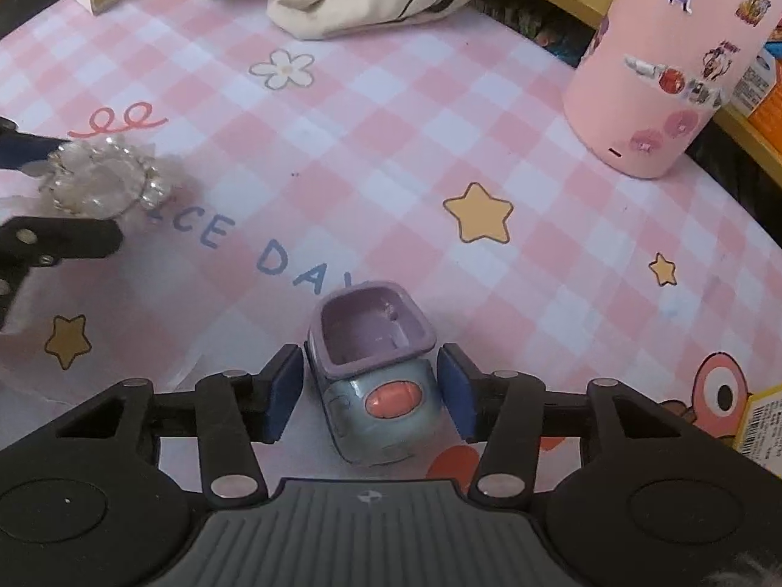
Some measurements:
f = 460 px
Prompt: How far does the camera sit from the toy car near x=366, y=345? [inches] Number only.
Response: 5.3

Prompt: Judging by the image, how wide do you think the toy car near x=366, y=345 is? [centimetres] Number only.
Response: 3.2

